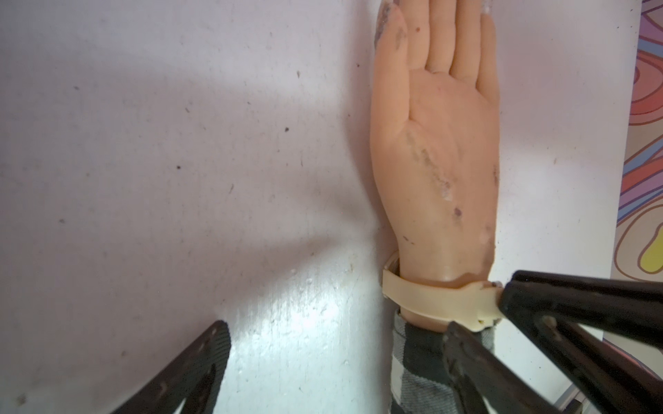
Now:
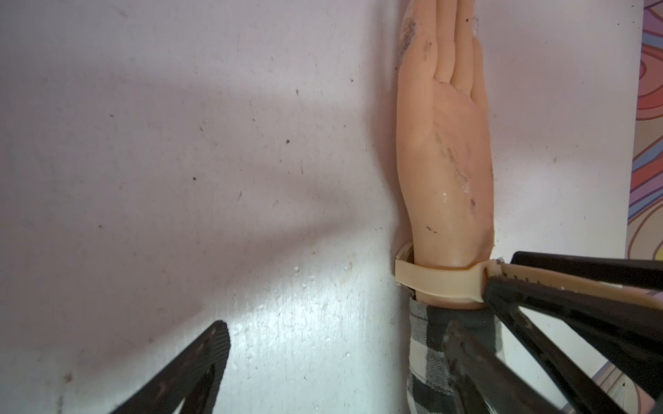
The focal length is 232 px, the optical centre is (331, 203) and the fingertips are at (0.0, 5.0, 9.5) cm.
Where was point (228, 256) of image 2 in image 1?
[216, 256]
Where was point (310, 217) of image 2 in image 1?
[309, 215]
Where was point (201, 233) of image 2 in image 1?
[185, 231]
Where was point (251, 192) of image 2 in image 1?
[244, 185]
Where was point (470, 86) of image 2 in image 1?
[476, 75]
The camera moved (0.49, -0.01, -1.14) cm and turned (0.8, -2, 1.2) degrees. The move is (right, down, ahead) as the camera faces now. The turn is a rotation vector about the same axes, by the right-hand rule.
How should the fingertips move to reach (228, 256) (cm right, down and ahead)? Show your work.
In image 1: (216, 256)
Lens distortion: small
Corrected for the turn = (216, 256) rotated by (-0.8, 2, -1.2) degrees = (227, 261)
Shift in y = 261 - 256 = 5 px, too small to triangulate
Depth ≈ 10.9 cm
Right of the camera ≈ -4.9 cm
Down from the camera ≈ 2.3 cm
From the fingertips = (right, down, depth) - fingertips = (-4.9, 2.3, 10.9) - (0.0, 5.0, 9.5) = (-4.9, -2.7, 1.4) cm
Between the fingers? no
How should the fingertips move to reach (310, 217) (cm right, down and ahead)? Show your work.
In image 1: (309, 215)
Lens distortion: small
Corrected for the turn = (309, 215) rotated by (-0.8, 2, -1.2) degrees = (317, 219)
Shift in x = 317 - 310 = 7 px, too small to triangulate
Depth ≈ 12.7 cm
Right of the camera = (x - centre x) × depth / focal length = (310 - 331) × 12.7 / 232 = -1.1 cm
Down from the camera = (y - centre y) × depth / focal length = (217 - 203) × 12.7 / 232 = 0.8 cm
From the fingertips = (right, down, depth) - fingertips = (-1.1, 0.8, 12.7) - (0.0, 5.0, 9.5) = (-1.1, -4.2, 3.2) cm
Between the fingers? no
